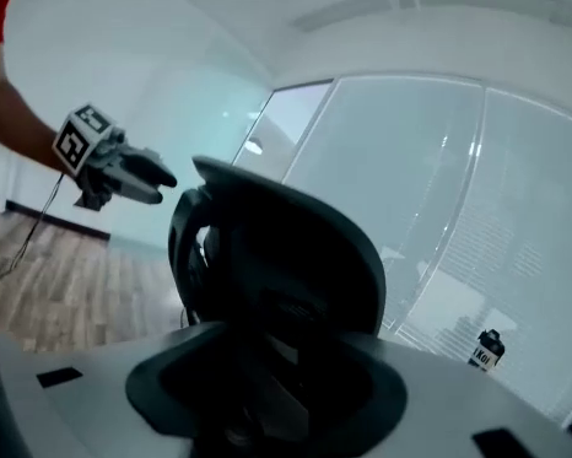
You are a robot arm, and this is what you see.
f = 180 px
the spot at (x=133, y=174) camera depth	8.6 inches
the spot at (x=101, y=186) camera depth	7.8 inches
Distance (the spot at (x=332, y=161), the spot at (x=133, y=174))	50.9 inches
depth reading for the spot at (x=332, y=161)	51.3 inches
